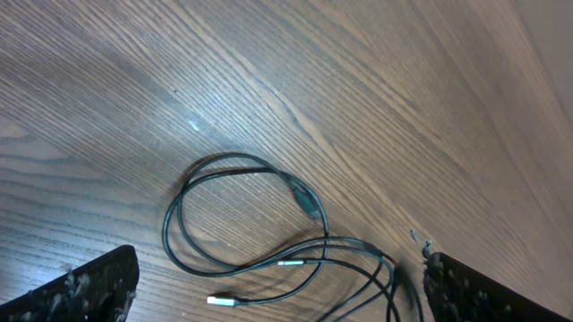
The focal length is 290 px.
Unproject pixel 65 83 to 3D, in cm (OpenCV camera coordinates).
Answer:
(-17.8, -6.2, 23.1)

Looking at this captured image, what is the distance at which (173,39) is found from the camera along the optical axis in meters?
0.259

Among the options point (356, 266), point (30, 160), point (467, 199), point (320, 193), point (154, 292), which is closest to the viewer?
point (30, 160)

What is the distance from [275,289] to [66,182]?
23.9 cm

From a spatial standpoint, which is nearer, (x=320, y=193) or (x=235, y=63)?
(x=235, y=63)

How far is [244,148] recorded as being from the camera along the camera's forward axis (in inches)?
11.90

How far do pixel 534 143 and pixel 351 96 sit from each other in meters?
0.433

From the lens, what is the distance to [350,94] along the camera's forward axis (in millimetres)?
348

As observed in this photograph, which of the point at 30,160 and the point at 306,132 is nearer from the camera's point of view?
the point at 30,160

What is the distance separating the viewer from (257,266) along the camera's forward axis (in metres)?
0.325

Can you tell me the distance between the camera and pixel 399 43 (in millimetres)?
369

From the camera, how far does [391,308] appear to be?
43.4 centimetres

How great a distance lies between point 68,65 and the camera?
23.0 cm

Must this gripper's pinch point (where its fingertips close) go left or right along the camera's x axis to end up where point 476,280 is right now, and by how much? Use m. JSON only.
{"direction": "right", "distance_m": 0.049}

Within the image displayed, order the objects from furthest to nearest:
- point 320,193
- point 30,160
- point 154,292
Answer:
1. point 320,193
2. point 154,292
3. point 30,160

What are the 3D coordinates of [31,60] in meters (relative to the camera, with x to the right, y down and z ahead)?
(-0.195, -0.077, 0.220)

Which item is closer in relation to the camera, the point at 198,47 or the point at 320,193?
the point at 198,47

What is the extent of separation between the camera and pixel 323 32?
32.1 cm

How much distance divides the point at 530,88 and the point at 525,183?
0.578ft

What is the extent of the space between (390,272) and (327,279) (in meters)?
0.111

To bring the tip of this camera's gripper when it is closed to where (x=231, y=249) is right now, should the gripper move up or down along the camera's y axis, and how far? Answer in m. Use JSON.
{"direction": "down", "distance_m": 0.061}

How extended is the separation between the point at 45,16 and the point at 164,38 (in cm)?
8.4

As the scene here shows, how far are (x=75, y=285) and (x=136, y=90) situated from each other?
222mm

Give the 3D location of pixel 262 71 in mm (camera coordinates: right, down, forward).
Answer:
(-25, -93, 298)

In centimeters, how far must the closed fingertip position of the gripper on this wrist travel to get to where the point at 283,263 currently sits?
25.9

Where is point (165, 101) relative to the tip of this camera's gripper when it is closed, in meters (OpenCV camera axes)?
(-0.110, -0.088, 0.168)

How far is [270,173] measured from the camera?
0.319 m
